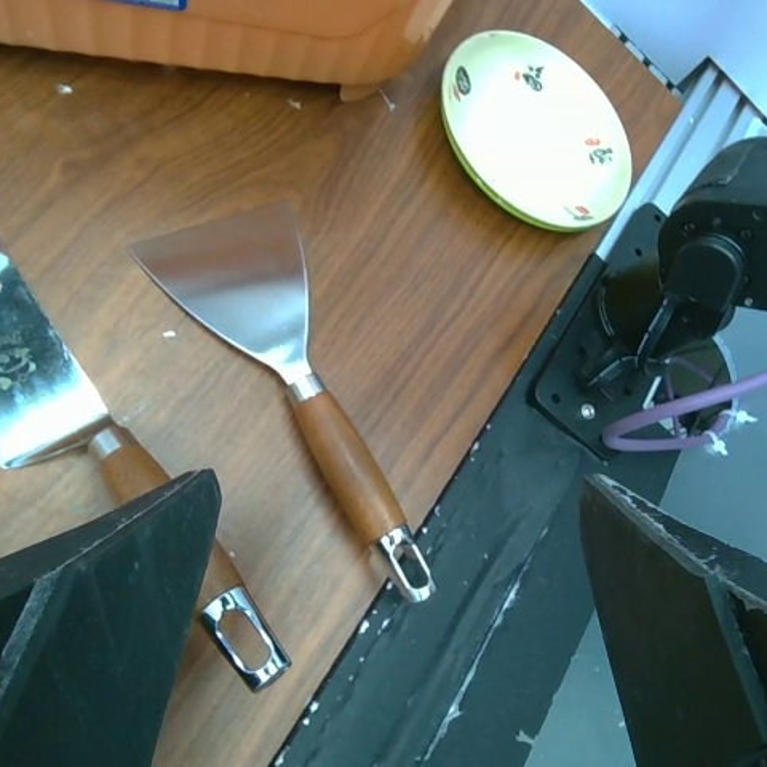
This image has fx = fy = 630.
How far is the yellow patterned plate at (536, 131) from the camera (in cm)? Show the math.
Physical span ≈ 15.0 cm
Edge pixels: (454, 52), (614, 211)
Span in pixels = √((614 − 454)² + (211 − 52)²) = 226 px
Depth = focal length × physical span ÷ span in pixels = 630 × 15.0 ÷ 226 = 41.8 cm
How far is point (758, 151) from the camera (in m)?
0.315
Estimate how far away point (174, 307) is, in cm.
31.0
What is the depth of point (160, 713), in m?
0.119
